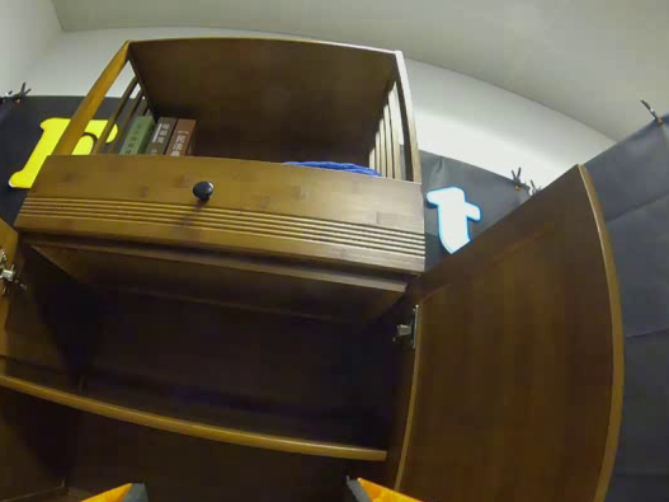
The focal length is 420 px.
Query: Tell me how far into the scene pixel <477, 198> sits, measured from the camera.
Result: 134 cm.
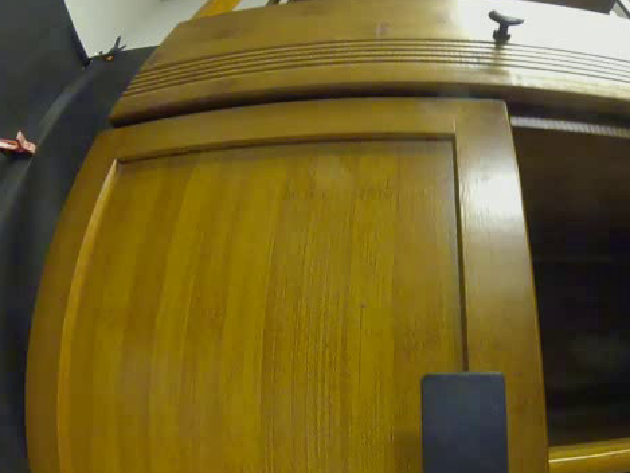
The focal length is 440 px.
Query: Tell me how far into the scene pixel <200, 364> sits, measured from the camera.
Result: 19 cm.
